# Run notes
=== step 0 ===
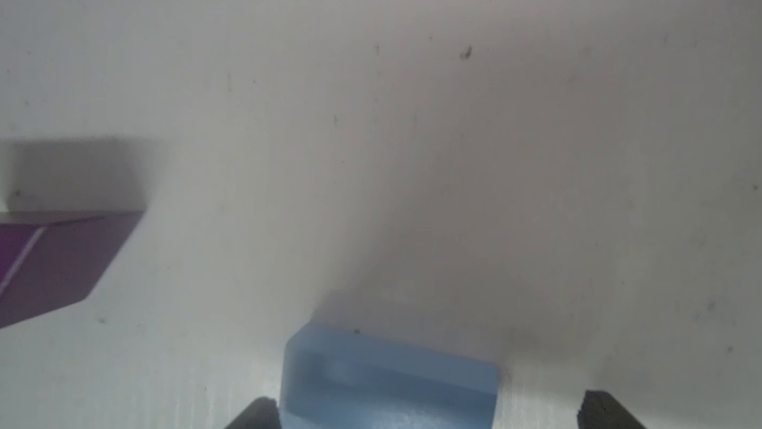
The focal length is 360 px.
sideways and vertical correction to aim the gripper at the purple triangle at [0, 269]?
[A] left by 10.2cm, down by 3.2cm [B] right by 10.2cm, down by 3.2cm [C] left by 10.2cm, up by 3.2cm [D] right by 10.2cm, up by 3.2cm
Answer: C
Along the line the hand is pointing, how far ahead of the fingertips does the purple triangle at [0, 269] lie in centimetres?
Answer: 1.0cm
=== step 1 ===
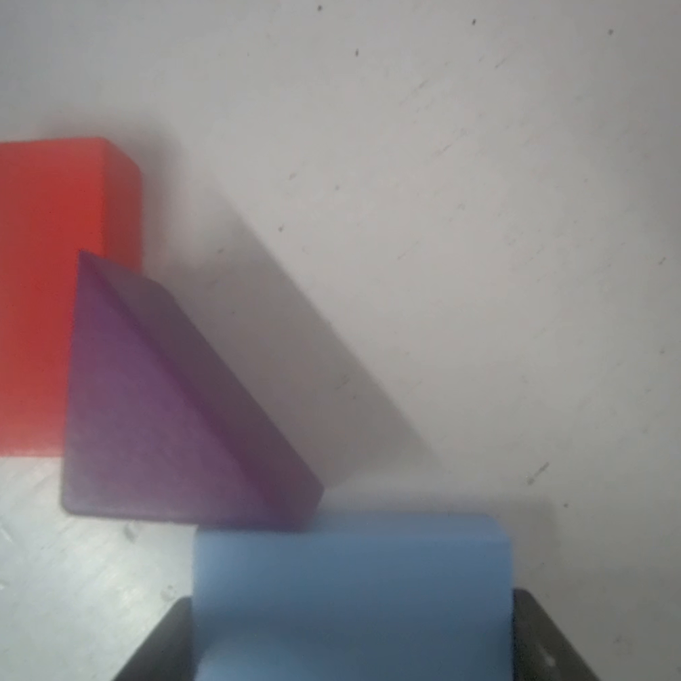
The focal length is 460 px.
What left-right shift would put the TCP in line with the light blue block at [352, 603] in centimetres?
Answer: right by 0.4cm
